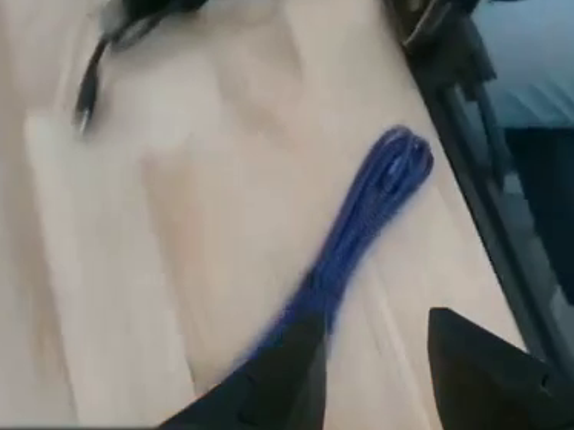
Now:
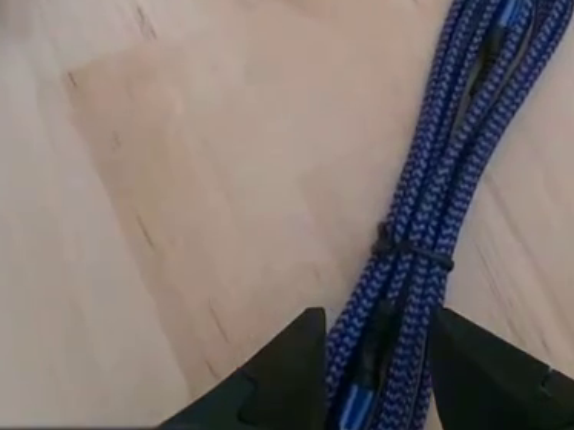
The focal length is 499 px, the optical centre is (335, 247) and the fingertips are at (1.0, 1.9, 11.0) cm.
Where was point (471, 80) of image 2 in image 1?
[368, 200]
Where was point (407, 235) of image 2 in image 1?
[323, 274]
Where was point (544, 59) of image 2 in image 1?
[410, 193]
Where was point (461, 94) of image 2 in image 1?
[362, 206]
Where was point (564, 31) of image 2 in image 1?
[424, 179]
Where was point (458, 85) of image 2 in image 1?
[360, 201]
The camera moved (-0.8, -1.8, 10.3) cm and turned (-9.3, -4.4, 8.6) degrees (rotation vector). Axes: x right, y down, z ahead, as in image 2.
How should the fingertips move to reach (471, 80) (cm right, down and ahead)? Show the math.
Same point in image 1: (368, 200)
Lens distortion: small
With the camera's turn undone = (368, 200) rotated by (9.3, 4.4, -8.6) degrees = (394, 108)
Shift in x = 394 - 471 = -77 px
Pixels from centre = 394 - 335 = 59 px
Depth = (focal length · move right - pixels from centre · move ahead) / shift = (499 · (-0.8) - 59 · 10.3) / (-77) = (-399.2 - 607.7) / (-77) = -1006.9 / (-77) = 13.1 cm
Right of the camera = (x - centre x) · depth / focal length = (471 - 335) · 13.1 / 499 = 3.6 cm
Down from the camera = (y - centre y) · depth / focal length = (80 - 247) · 13.1 / 499 = -4.4 cm
From the fingertips = (right, down, depth) - fingertips = (3.6, -4.4, 13.1) - (1.0, 1.9, 11.0) = (2.6, -6.3, 2.1) cm
Between the fingers? no
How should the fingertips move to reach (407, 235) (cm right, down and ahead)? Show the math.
Same point in image 1: (323, 274)
Lens distortion: small
With the camera's turn undone = (323, 274) rotated by (9.3, 4.4, -8.6) degrees = (359, 192)
Shift in x = 359 - 407 = -48 px
Pixels from centre = 359 - 335 = 24 px
Depth = (focal length · move right - pixels from centre · move ahead) / shift = (499 · (-0.8) - 24 · 10.3) / (-48) = (-399.2 - 247.2) / (-48) = -646.4 / (-48) = 13.5 cm
Right of the camera = (x - centre x) · depth / focal length = (407 - 335) · 13.5 / 499 = 1.9 cm
Down from the camera = (y - centre y) · depth / focal length = (235 - 247) · 13.5 / 499 = -0.3 cm
From the fingertips = (right, down, depth) - fingertips = (1.9, -0.3, 13.5) - (1.0, 1.9, 11.0) = (0.9, -2.2, 2.5) cm
Between the fingers? no
